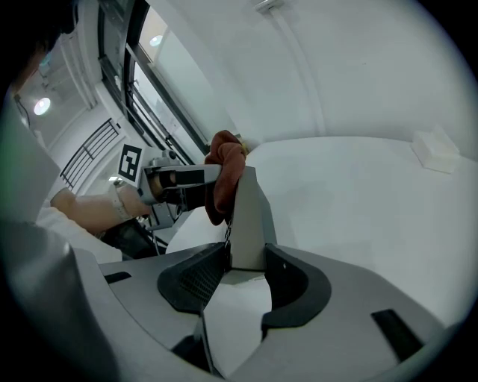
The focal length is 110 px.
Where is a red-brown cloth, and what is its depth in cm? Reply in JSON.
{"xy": [228, 153], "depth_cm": 16.0}
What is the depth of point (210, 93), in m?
0.765
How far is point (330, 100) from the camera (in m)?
0.243
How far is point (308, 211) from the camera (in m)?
0.193
